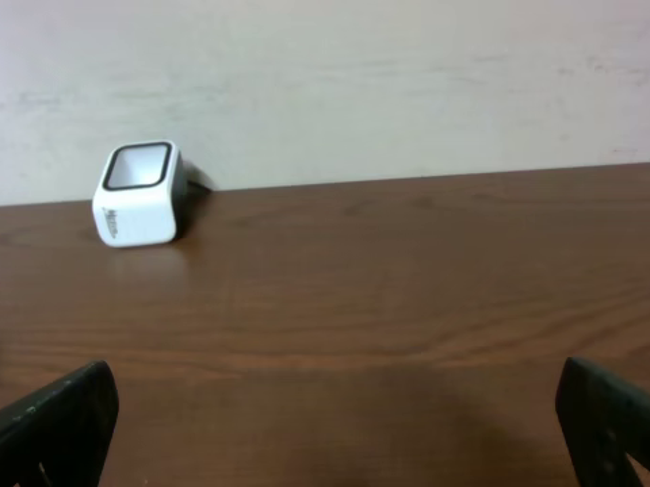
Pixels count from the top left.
is the gripper right of the boxy white scanner at 140,195 Yes
